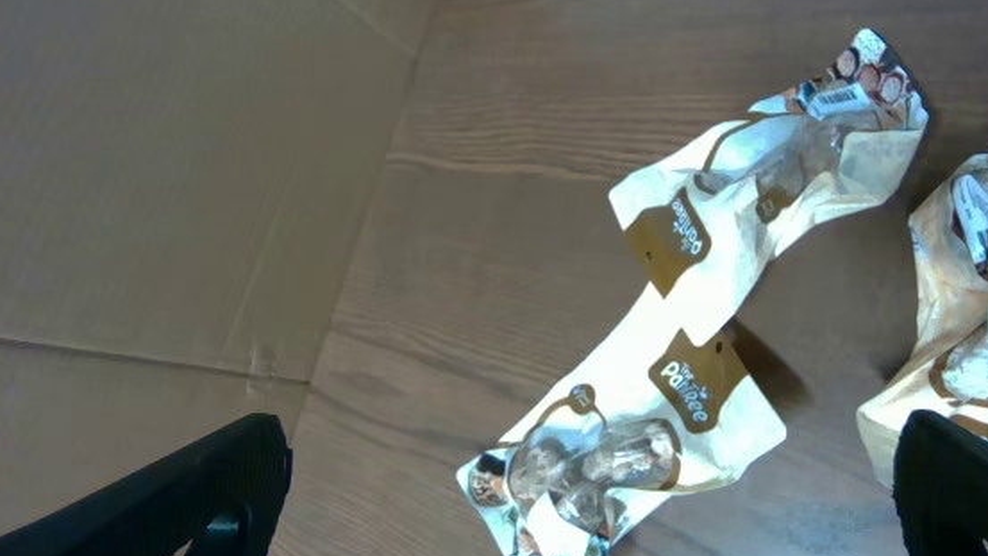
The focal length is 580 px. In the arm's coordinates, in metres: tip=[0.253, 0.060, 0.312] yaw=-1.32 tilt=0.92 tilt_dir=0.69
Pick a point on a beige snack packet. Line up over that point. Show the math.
Beige snack packet: pixel (794, 165)
Spot straight below the gripper: (806, 455)
Error right in the image ≈ 0.018 m (measured parallel to the ground, though from here the point appears left of the landing spot)
Error up in the image ≈ 0.183 m
Image right, in the arm's axes = (cos(yaw), sin(yaw)) = (cos(-1.32), sin(-1.32)) = (0.248, -0.969)
Image up, in the arm's axes = (-sin(yaw), cos(yaw)) = (0.969, 0.248)
Move = error right × image right + error up × image up = 0.018 × (0.248, -0.969) + 0.183 × (0.969, 0.248) = (0.182, 0.028) m
New position = tip + move = (0.253, 0.060) + (0.182, 0.028) = (0.435, 0.088) m
Distance to move = √(0.182² + 0.028²) = 0.184 m
Lined up to begin with (within 0.02 m)? 0.184 ≥ 0.02, so no
